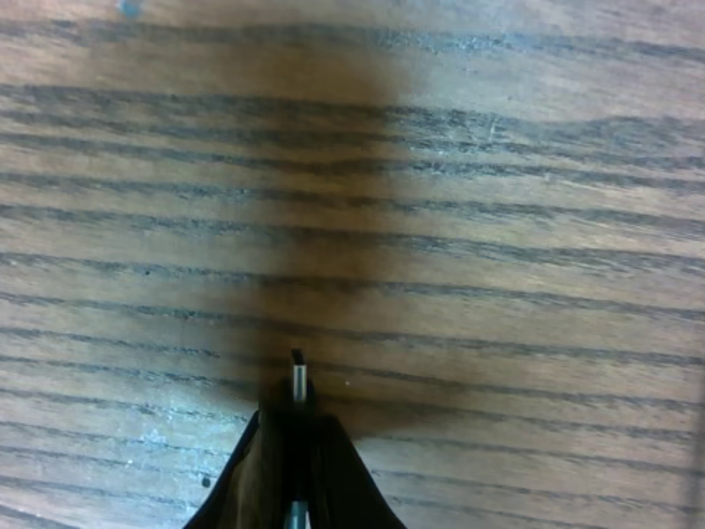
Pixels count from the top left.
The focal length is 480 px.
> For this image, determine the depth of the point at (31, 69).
2.9 inches.
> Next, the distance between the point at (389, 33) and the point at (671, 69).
1.8 inches.
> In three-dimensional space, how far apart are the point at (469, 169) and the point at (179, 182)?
2.0 inches.
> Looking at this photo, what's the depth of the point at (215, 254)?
3.4 inches.
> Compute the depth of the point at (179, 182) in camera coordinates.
3.2 inches.
